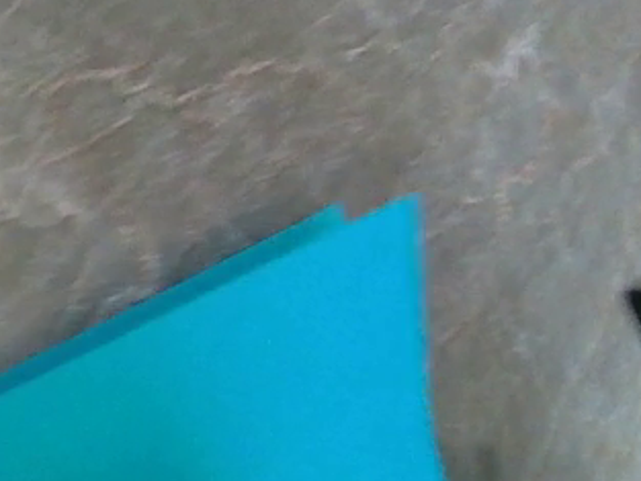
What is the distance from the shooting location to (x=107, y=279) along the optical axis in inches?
3.92

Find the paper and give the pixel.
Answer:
[197,404]

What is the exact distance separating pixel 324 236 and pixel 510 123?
0.087 meters

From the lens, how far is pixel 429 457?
15.1cm

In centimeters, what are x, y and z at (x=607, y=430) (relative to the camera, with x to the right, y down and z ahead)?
(8.5, 5.7, 25.1)

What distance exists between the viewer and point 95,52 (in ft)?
0.323

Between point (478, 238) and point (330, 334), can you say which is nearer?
point (330, 334)

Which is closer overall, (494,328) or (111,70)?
(111,70)

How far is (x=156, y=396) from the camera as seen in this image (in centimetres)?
9.9

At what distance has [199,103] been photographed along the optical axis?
0.113 m

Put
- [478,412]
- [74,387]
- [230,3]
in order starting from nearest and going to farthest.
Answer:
[74,387] → [230,3] → [478,412]

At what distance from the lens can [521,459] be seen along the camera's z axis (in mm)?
200

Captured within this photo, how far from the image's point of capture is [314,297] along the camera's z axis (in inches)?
4.88

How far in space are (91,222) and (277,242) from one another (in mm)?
35

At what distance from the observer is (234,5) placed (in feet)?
0.392

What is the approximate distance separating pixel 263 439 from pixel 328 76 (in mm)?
62

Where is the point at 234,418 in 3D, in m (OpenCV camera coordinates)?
(-0.012, 0.024, 0.108)
